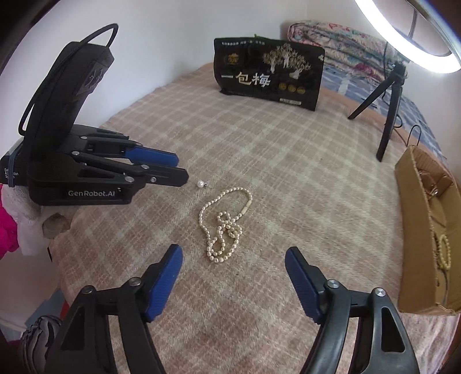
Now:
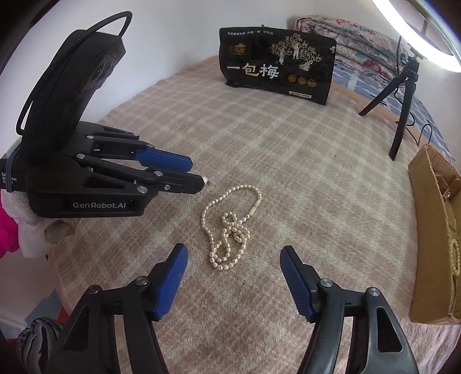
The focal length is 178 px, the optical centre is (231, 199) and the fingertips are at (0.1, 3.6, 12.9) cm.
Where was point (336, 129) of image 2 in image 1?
[324, 134]
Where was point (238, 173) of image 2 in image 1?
[231, 177]
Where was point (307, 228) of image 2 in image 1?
[293, 225]
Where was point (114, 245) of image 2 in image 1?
[119, 244]
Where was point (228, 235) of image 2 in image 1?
[222, 232]
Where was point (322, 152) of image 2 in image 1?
[309, 156]
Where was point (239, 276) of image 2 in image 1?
[233, 268]
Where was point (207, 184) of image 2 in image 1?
[203, 187]
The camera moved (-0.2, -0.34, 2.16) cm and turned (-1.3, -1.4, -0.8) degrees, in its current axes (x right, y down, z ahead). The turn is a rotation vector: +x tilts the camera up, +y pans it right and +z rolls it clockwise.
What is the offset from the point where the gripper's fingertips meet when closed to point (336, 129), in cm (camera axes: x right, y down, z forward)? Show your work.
In image 1: (324, 134)
Lens distortion: too large to triangulate
Depth by eye ≈ 23.6 cm
Right of the camera ≈ 17.1 cm
Down from the camera ≈ -11.4 cm
From the fingertips = (right, down, depth) - fingertips = (17.1, -11.4, 23.6) - (0.1, 3.6, 12.9) = (17.0, -15.0, 10.7) cm
Between the fingers? no
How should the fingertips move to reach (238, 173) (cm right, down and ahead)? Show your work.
In image 1: (231, 177)
Lens distortion: small
Without the rotation = (231, 177) rotated by (1.3, 1.4, 0.8) degrees = (236, 173)
Disparity in x = 236 - 238 = -2 px, too small to triangulate
Depth by eye ≈ 19.7 cm
Right of the camera = (x - centre x) * depth / focal length = (238 - 231) * 19.7 / 178 = 0.8 cm
Down from the camera = (y - centre y) * depth / focal length = (173 - 199) * 19.7 / 178 = -2.9 cm
From the fingertips = (right, down, depth) - fingertips = (0.8, -2.9, 19.7) - (0.1, 3.6, 12.9) = (0.7, -6.5, 6.8) cm
Between the fingers? no
